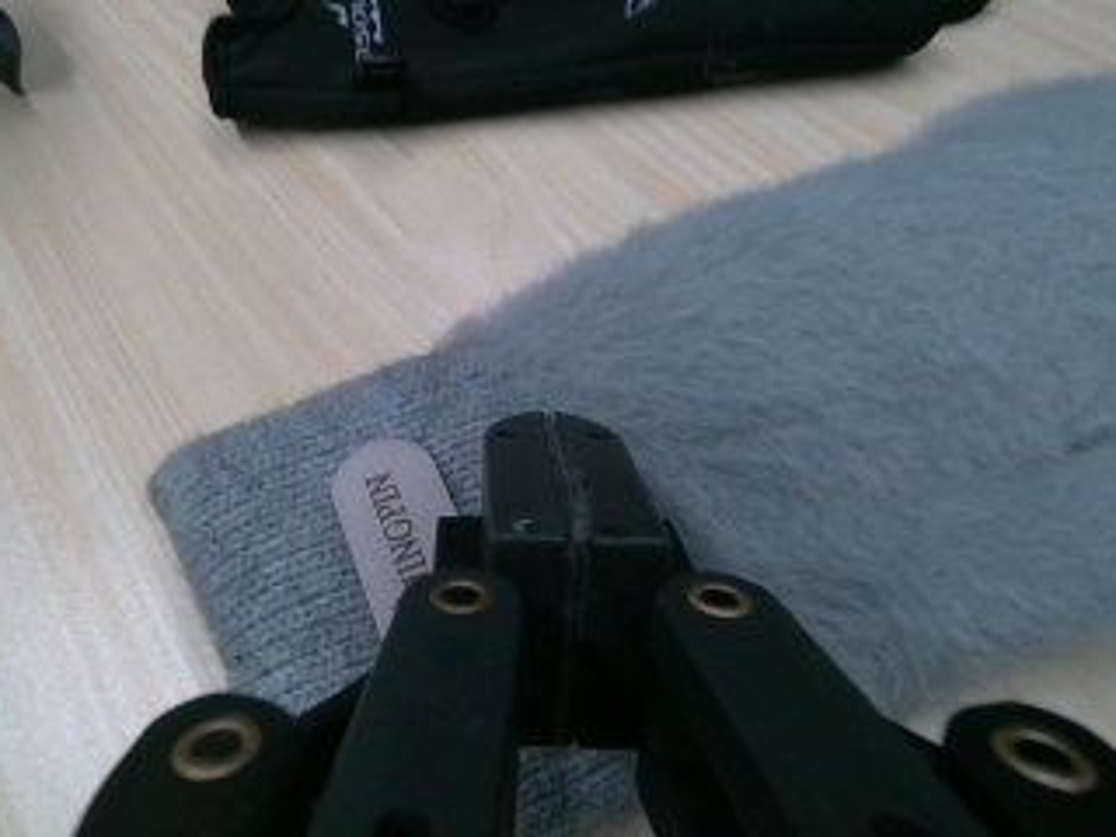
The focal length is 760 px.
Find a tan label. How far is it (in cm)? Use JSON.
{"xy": [388, 531], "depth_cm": 10.5}
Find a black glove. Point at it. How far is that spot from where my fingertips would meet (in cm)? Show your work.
Where the fingertips would meet: pixel (529, 462), depth ≈ 11.2 cm
Black glove: pixel (552, 54), depth ≈ 19.6 cm
Forward = object depth − fingertip depth = 19.6 − 11.2 = 8.4 cm
Right of the fingertips ≈ 1.3 cm
Down from the fingertips ≈ -10.1 cm
Straight-line distance = √(forward² + right² + down²) = √(8.4² + 1.3² + (-10.1)²) = 13.2 cm
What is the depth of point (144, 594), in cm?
14.5
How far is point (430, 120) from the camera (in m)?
0.205
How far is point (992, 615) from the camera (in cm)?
9.4
